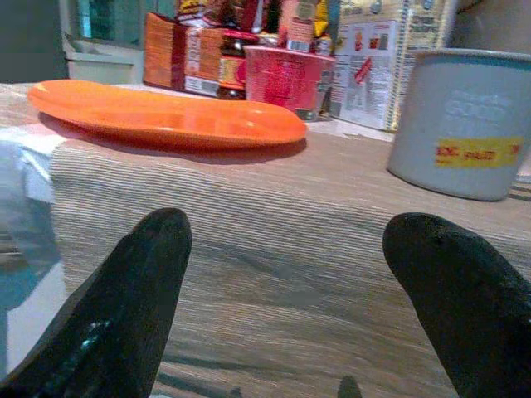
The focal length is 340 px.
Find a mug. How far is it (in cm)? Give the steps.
Position in the image: (465, 121)
Endpoints: (448, 194), (485, 51)
Span in the image = sqrt((485 - 448)**2 + (194 - 51)**2) = 148 px
Real span ~ 8.0 cm
Depth = focal length * real span / span in the image = 340 * 8.0 / 148 = 18.4 cm
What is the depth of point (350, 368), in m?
0.201
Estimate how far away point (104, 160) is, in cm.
18.2
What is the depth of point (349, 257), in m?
0.168
